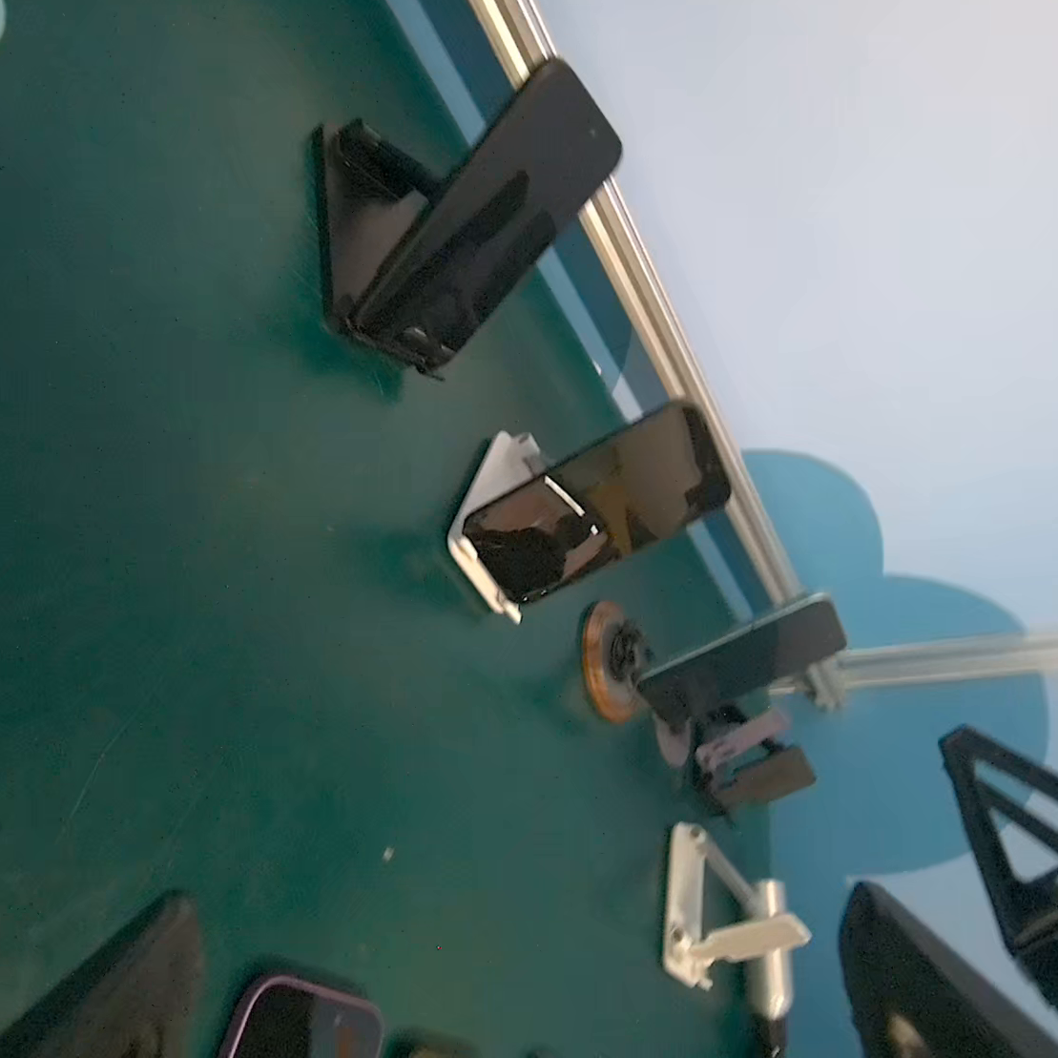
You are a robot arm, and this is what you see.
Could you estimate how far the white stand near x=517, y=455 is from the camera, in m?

Roughly 0.444 meters.

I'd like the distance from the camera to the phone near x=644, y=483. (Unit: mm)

Roughly 337 millimeters.

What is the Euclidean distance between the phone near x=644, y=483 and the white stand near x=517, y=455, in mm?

Roughly 130 millimeters.

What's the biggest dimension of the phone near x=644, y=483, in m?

Roughly 0.136 meters.

